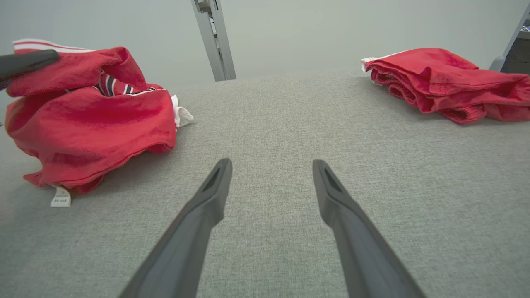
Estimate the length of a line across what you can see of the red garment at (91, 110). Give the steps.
True size ≈ 15.5 cm
Edges: (84, 192), (97, 50)
Size in the image = √((97 − 84)² + (192 − 50)²) = 143 px
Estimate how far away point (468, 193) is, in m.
0.163
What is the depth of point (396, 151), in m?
0.203
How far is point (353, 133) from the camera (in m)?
0.230
